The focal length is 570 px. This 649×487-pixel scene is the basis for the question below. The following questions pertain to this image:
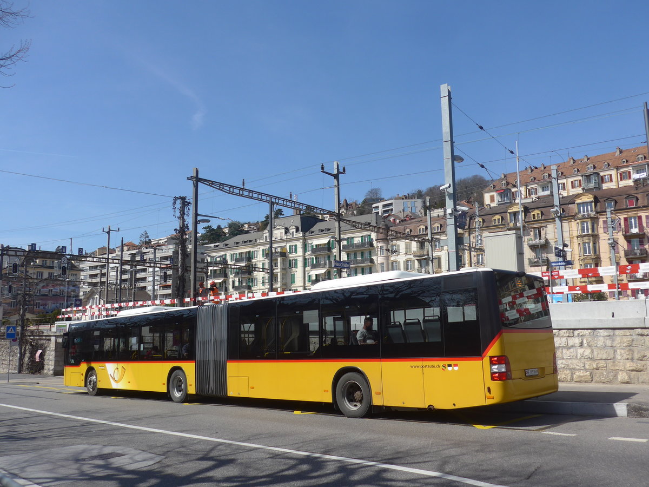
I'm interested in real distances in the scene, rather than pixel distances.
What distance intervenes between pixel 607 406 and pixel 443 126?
1043 cm

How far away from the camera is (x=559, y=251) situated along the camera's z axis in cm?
3212

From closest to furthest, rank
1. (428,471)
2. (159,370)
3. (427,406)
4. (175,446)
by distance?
(428,471) → (175,446) → (427,406) → (159,370)

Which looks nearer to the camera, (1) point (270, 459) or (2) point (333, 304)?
(1) point (270, 459)

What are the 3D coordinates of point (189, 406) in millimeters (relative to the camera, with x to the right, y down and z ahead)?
(-3576, 4290, 14938)

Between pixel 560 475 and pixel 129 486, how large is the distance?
466cm

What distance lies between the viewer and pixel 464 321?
32.3 feet

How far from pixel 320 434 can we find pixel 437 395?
2221 millimetres

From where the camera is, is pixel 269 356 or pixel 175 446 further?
pixel 269 356

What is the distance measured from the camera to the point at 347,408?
1154 cm

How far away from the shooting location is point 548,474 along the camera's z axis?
19.9 feet

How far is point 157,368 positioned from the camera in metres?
16.9

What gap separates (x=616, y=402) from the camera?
10617 mm

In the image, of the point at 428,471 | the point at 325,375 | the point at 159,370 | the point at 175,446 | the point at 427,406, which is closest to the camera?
the point at 428,471

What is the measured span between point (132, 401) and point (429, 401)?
10365 mm

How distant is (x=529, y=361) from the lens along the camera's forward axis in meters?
9.90

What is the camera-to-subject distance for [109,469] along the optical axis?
278 inches

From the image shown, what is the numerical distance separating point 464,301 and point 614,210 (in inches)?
2671

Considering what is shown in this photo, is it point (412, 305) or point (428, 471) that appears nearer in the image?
point (428, 471)

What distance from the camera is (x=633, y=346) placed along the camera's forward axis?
13.9m

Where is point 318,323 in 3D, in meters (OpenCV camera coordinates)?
(-0.12, 1.76, 12.37)

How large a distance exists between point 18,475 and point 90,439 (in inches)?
113

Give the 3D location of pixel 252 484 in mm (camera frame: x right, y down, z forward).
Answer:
(-770, 2590, 6082)
